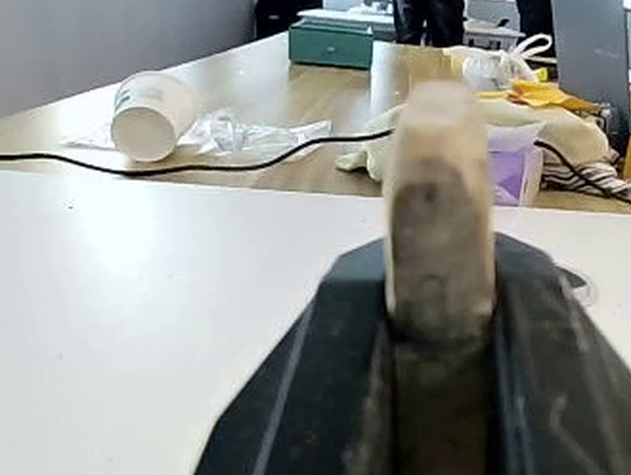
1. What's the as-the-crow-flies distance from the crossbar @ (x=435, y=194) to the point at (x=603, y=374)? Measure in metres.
around 0.026m
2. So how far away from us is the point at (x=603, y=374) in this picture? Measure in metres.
around 0.057m
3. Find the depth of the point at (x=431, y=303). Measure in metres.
around 0.066m
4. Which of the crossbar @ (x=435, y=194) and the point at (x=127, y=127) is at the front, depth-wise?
the crossbar @ (x=435, y=194)
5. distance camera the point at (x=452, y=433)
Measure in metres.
around 0.072m
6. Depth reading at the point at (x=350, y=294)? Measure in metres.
around 0.071m
